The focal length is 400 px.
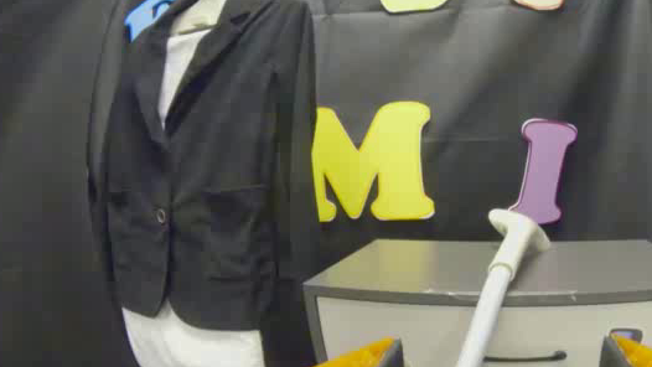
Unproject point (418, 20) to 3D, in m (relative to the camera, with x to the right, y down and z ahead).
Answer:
(0.207, -0.497, 0.968)

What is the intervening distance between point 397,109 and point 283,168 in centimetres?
46.0

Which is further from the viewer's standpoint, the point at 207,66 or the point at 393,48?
the point at 393,48

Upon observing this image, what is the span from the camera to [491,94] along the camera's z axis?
0.92 metres

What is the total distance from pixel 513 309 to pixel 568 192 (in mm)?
660

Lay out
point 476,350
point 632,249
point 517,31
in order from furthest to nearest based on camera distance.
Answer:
point 517,31 → point 632,249 → point 476,350

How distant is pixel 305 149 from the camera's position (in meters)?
0.66

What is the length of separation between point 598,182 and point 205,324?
963mm

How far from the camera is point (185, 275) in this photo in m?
0.59

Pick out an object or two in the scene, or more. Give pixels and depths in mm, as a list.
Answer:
- black jacket (207, 169): 614 mm
- grey cabinet (517, 331): 381 mm

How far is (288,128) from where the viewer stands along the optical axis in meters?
0.65

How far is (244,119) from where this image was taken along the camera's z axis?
628 millimetres

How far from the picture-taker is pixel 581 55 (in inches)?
32.40

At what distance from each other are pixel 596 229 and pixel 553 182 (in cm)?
18.8

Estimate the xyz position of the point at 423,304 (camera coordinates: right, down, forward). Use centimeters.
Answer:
(10.3, 15.9, 43.0)

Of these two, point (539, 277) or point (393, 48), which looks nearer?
point (539, 277)

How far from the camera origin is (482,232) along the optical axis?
0.93 metres

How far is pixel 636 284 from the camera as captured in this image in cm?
33.7
